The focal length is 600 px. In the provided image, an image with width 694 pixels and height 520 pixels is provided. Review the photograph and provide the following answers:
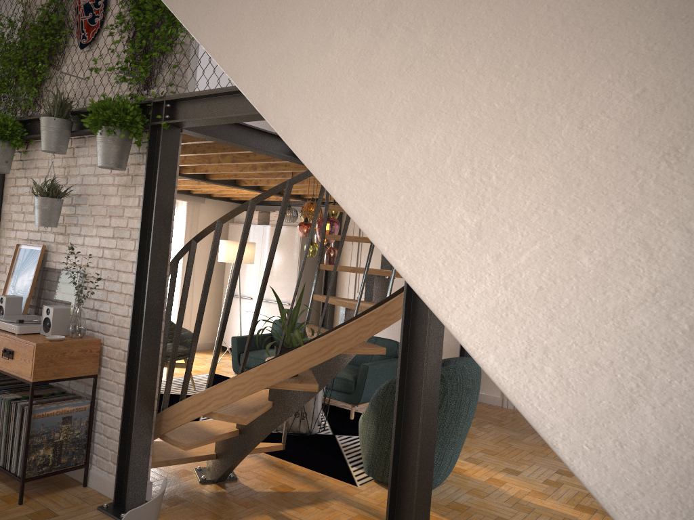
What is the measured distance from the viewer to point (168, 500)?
3.82 meters

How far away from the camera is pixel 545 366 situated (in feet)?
1.40

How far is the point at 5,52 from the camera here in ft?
16.0

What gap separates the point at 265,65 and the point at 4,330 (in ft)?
13.2

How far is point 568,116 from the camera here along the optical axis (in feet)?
1.42

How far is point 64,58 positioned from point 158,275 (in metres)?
2.10

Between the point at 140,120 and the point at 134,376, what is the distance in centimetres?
160

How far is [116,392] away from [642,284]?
396cm

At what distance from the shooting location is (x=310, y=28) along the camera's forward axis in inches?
23.1

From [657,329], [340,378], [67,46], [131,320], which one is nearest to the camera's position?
[657,329]

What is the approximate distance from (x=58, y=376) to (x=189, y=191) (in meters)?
5.40

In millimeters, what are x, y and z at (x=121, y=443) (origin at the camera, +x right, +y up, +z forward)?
(-1369, -1273, 3647)

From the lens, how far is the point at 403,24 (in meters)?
0.52

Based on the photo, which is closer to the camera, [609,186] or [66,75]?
[609,186]

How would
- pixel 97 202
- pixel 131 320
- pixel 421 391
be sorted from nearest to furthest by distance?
pixel 421 391, pixel 131 320, pixel 97 202

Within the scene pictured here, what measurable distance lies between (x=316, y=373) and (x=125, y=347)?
48.6 inches

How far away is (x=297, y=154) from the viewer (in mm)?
583

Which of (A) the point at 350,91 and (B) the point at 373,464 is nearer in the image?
(A) the point at 350,91

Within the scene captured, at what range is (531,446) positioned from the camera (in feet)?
18.5

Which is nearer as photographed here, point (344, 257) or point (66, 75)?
point (66, 75)

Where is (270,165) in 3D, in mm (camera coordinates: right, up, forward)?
(-720, 652, 5671)

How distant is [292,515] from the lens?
374cm

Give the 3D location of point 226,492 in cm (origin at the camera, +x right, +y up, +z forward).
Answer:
(-80, -173, 401)
